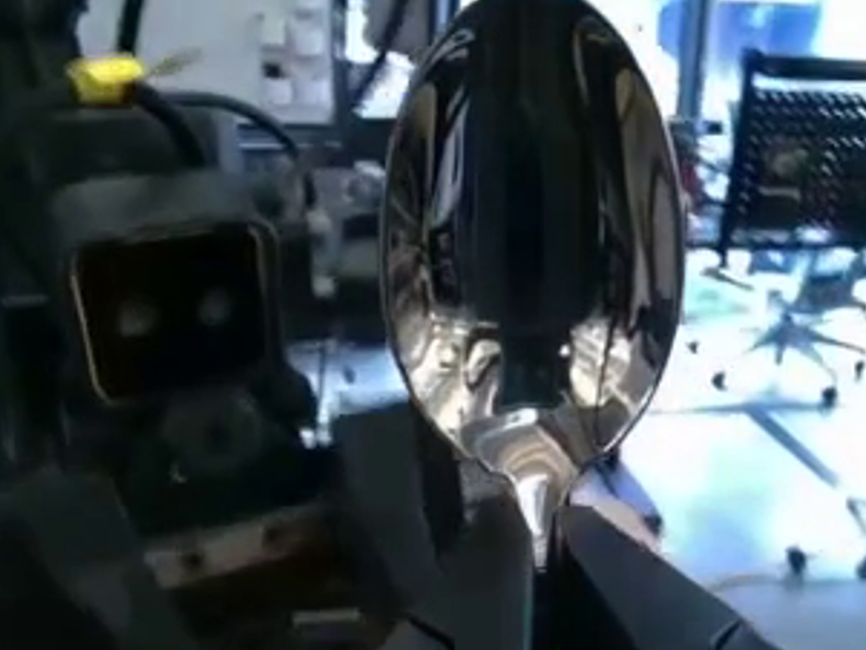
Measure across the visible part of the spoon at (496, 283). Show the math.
Actual size ≈ 3.9 cm
Edge pixels: (381, 283), (680, 283)
Apparent size = 680 - 381 = 299 px
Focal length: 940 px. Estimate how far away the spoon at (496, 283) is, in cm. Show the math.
Distance from the camera = focal length × actual size / apparent size = 940 × 3.9 / 299 = 12.3 cm
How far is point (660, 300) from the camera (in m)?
0.12
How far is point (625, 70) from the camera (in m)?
0.12
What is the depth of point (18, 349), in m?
0.30
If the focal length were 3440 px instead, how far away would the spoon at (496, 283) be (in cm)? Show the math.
Distance from the camera = focal length × actual size / apparent size = 3440 × 3.9 / 299 = 44.9 cm
